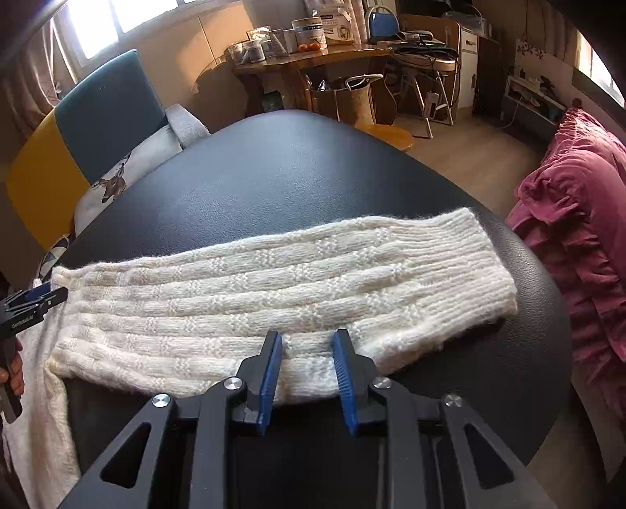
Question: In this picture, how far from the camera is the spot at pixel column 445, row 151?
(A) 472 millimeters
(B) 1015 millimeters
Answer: B

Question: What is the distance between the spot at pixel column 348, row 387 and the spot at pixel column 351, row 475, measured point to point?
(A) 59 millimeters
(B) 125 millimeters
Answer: A

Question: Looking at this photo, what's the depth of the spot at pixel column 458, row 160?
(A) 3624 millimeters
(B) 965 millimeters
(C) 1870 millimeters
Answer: B

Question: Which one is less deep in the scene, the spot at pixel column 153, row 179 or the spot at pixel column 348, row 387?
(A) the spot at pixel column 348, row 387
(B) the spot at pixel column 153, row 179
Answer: A

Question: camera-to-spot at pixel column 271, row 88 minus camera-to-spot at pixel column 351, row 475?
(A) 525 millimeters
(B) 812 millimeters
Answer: B

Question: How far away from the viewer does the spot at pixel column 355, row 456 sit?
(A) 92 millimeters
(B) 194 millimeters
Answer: A

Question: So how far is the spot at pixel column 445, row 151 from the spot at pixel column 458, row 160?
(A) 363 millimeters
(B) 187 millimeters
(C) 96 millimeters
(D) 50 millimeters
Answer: C

